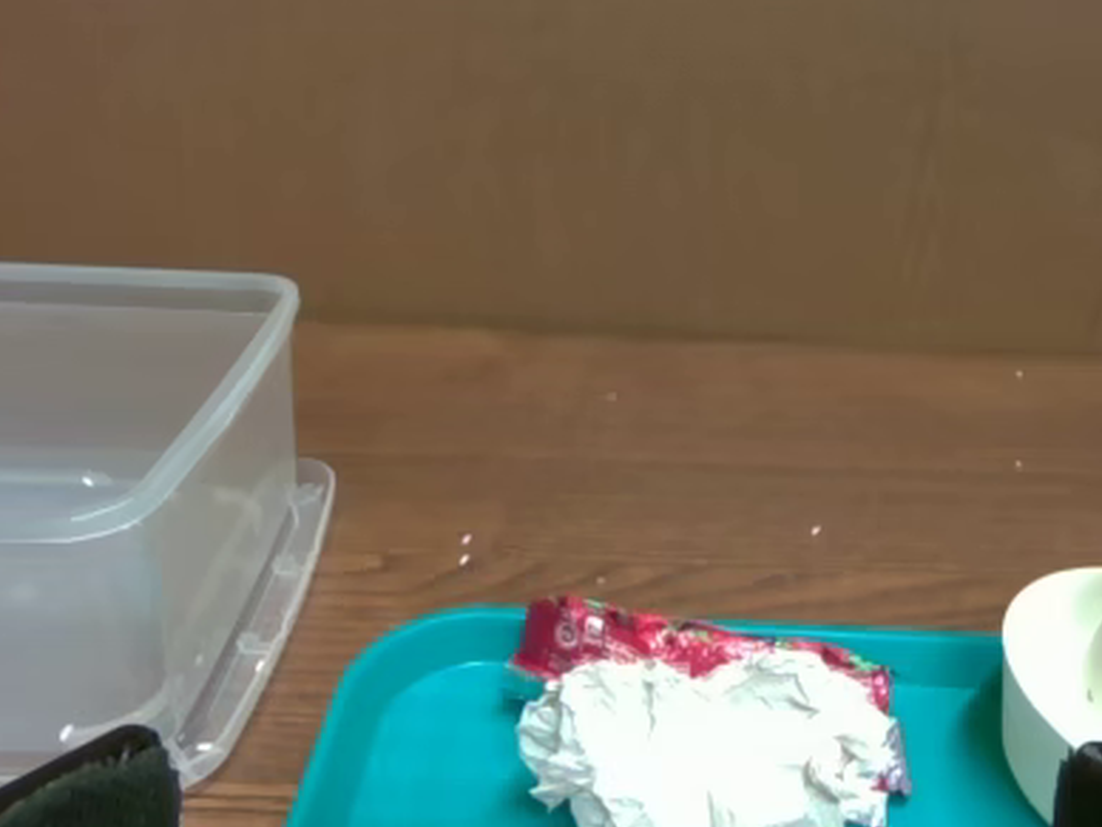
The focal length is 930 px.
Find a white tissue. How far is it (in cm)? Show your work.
Location: (714, 771)
Edges: (538, 780), (892, 756)
Size in pixels = sqrt((892 - 538)**2 + (780 - 756)**2) = 355 px
Actual size ~ 10.3 cm
Depth = focal length * actual size / size in pixels = 930 * 10.3 / 355 = 27.0 cm
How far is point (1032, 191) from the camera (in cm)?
56.9
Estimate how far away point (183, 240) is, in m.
0.568
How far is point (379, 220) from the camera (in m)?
0.566
